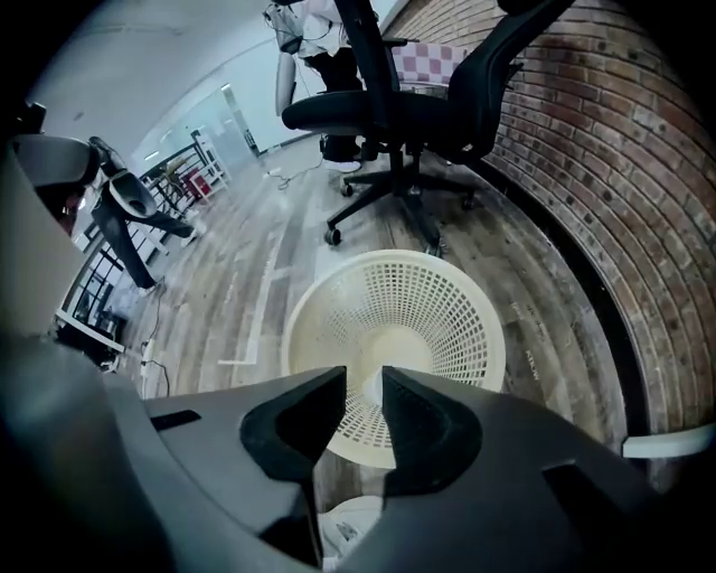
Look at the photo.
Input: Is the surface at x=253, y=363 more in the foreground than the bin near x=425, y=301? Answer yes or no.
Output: no
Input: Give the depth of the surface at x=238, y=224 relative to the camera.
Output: 101.4 cm
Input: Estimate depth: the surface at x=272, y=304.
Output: 56.7 cm
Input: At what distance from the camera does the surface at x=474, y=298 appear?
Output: 20.0 cm
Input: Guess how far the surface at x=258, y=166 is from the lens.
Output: 208.9 cm
